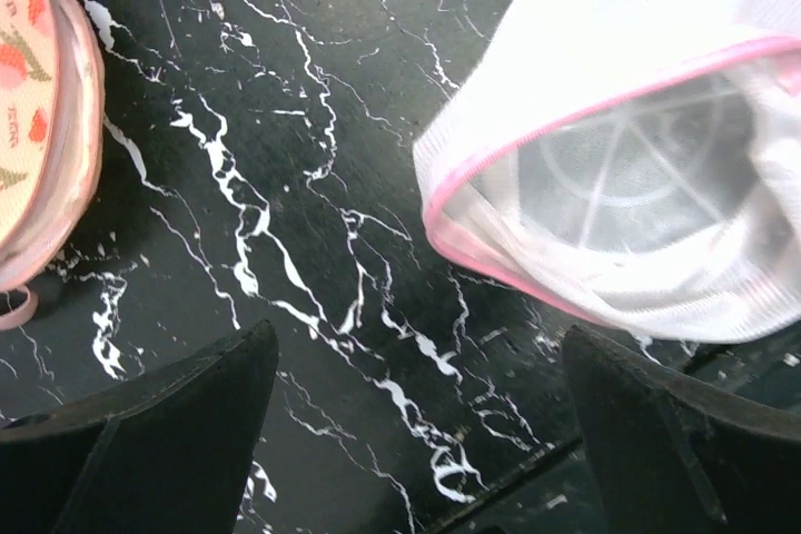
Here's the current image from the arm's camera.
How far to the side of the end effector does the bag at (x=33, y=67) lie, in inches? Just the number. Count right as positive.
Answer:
-7.7
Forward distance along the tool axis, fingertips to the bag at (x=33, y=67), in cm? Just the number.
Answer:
14.9
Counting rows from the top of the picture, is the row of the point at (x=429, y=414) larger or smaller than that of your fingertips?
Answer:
larger
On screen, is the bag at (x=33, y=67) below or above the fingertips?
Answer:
above
